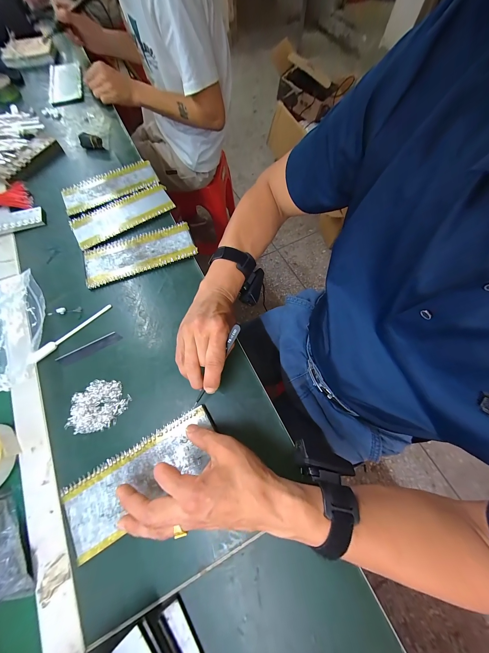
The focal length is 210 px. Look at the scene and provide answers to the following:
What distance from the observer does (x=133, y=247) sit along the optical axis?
0.40m

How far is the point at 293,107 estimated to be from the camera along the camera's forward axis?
51.32 inches

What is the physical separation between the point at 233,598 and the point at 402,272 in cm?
39.7

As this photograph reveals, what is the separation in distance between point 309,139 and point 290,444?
0.40 m

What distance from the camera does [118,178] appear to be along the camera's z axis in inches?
17.92

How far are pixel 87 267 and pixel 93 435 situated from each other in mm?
284

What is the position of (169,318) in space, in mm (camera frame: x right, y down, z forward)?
(-126, -14, 358)

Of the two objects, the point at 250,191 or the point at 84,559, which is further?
the point at 250,191

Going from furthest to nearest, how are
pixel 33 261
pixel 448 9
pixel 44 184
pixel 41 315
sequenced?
pixel 44 184
pixel 33 261
pixel 41 315
pixel 448 9

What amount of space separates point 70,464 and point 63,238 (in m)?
0.40

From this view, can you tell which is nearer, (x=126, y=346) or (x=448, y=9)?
(x=448, y=9)

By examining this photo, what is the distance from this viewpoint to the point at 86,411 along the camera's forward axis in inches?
11.90

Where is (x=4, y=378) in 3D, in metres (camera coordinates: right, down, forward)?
(-0.351, 0.076, 0.310)

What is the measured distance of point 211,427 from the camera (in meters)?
0.29

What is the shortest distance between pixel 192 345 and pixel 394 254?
0.25 metres

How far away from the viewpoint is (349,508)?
0.21 metres

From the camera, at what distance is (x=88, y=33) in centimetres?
55.1

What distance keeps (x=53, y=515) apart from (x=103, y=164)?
2.158 feet

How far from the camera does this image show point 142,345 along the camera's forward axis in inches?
13.39

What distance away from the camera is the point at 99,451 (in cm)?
28.5

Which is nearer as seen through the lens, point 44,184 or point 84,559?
point 84,559

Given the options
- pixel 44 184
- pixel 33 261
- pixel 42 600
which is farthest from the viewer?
pixel 44 184

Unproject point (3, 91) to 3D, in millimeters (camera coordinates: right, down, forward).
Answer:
(-610, -594, 537)
